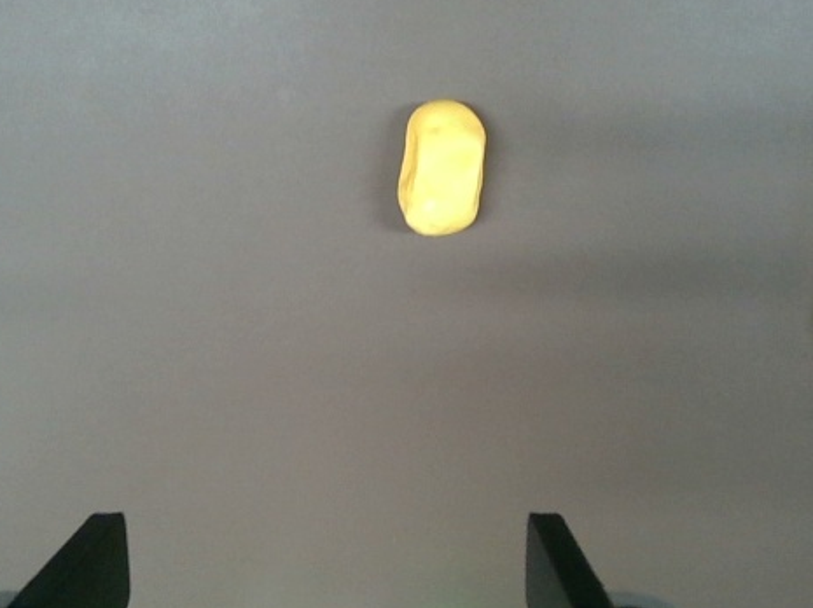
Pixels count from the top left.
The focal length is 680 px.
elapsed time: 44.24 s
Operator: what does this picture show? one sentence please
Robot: a smooth yellow lump with rounded ends sits on a plain grey surface, with two dark gripper fingers at the bottom edge.
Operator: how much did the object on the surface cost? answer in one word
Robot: unknown
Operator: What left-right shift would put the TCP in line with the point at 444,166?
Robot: Looks like 6.0 centimeters to the right.
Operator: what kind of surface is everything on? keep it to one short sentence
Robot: it's a plain, flat grey surface.
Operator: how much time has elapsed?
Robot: 44.24 seconds
